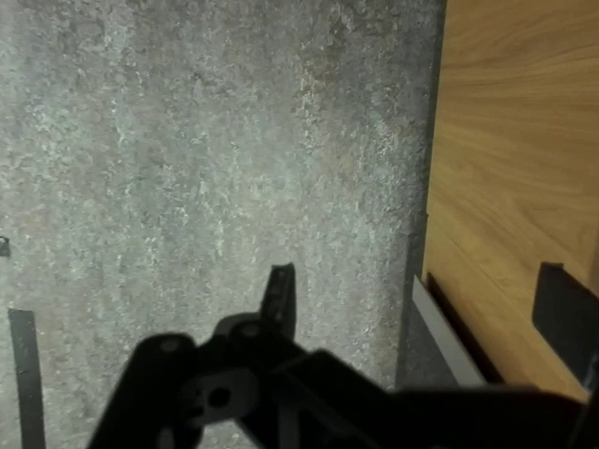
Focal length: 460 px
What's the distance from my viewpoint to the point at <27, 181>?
Somewhere near 33.9 inches.
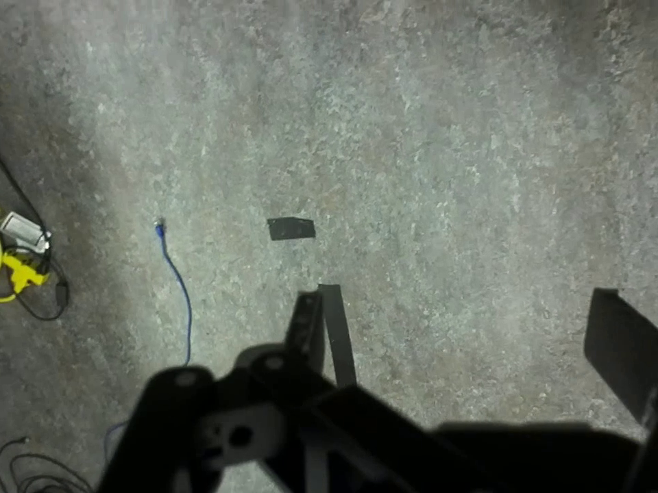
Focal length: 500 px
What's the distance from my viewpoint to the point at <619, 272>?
Somewhere near 35.1 inches.
